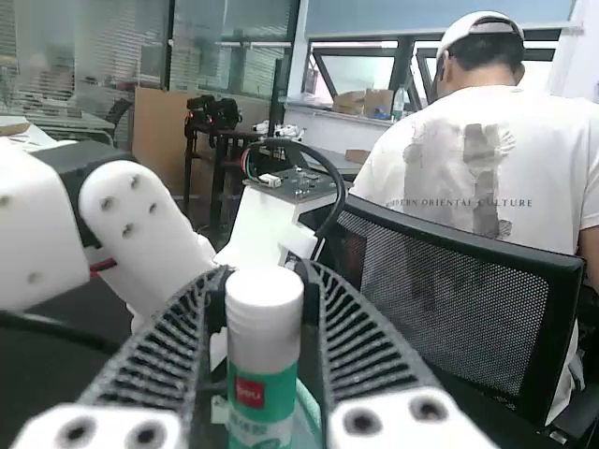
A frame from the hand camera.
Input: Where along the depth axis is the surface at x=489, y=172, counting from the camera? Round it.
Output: 69 cm
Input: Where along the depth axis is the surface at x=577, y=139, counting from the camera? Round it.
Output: 65 cm
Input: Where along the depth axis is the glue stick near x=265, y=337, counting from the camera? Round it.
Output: 11 cm
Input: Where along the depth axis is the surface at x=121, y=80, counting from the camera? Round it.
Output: 320 cm
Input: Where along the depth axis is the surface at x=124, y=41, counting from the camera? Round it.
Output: 318 cm
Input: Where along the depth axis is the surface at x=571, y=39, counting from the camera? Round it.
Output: 223 cm
